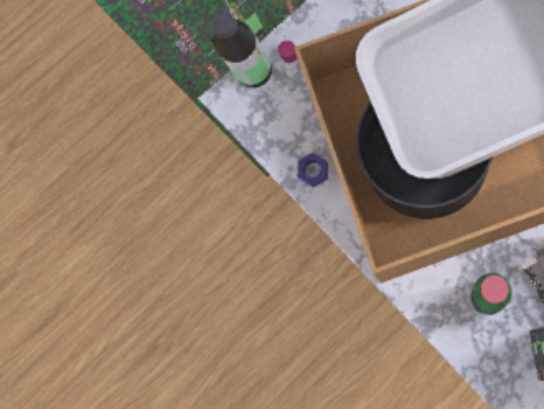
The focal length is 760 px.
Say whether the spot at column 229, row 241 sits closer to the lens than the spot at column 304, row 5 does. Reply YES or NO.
NO
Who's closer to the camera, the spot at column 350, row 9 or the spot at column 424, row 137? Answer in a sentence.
Measured from the camera, the closer of the spot at column 350, row 9 and the spot at column 424, row 137 is the spot at column 424, row 137.
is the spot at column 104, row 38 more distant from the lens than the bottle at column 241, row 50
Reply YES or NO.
YES
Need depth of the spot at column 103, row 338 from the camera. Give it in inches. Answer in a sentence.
The range from the camera to the spot at column 103, row 338 is 75.5 in.
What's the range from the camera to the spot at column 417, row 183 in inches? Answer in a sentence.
Looking through the camera, the spot at column 417, row 183 is about 39.3 in away.
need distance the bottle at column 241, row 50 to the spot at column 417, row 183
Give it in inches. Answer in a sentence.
Taking depth into account, the bottle at column 241, row 50 and the spot at column 417, row 183 are 11.3 in apart.
